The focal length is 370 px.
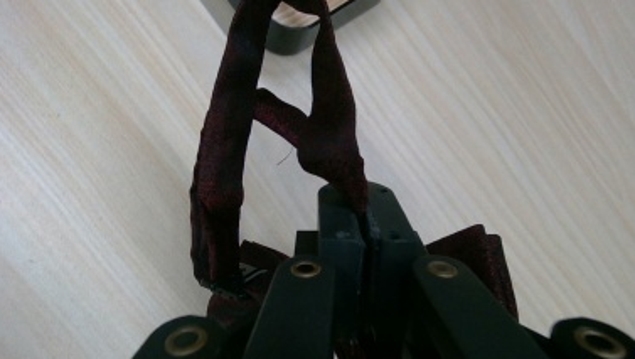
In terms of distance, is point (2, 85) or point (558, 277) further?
point (558, 277)

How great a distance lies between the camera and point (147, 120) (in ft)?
0.627

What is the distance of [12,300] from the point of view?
164 mm

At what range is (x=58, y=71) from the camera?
0.184m

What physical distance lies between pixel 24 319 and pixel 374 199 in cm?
17.3

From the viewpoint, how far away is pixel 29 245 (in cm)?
16.9

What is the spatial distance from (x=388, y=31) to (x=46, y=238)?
22.3 centimetres

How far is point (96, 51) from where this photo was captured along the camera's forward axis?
190 millimetres

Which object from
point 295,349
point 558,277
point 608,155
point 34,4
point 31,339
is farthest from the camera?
point 608,155

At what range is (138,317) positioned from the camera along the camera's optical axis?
0.177 metres

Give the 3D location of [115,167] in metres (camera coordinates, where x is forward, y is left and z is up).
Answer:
(0.184, 0.101, 0.006)

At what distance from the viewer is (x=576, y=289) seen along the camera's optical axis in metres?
0.251

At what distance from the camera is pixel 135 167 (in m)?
0.186

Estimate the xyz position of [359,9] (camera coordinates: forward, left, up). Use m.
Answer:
(0.230, -0.026, 0.106)

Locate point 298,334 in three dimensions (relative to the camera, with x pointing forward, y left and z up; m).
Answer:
(0.055, 0.003, -0.024)

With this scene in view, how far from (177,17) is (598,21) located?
0.316 meters

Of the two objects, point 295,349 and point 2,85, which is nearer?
point 295,349

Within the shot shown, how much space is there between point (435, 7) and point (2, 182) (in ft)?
0.882

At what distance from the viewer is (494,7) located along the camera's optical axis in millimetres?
265

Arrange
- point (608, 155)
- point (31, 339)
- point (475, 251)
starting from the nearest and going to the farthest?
point (475, 251), point (31, 339), point (608, 155)

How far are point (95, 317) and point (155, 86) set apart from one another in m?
0.119

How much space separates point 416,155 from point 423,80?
0.051 m
